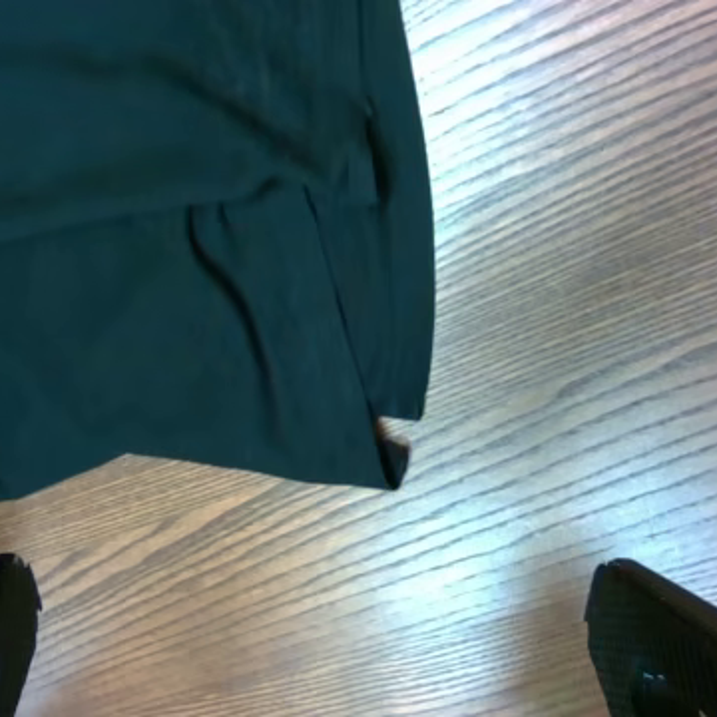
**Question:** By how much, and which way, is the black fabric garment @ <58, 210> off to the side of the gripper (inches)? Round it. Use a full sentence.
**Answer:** The lateral move that lines the hand up with the black fabric garment @ <58, 210> is 5 in left.

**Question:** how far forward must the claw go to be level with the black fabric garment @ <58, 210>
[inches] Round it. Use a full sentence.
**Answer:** For the fingertips to be even with the black fabric garment @ <58, 210>, the arm must advance 10 in.

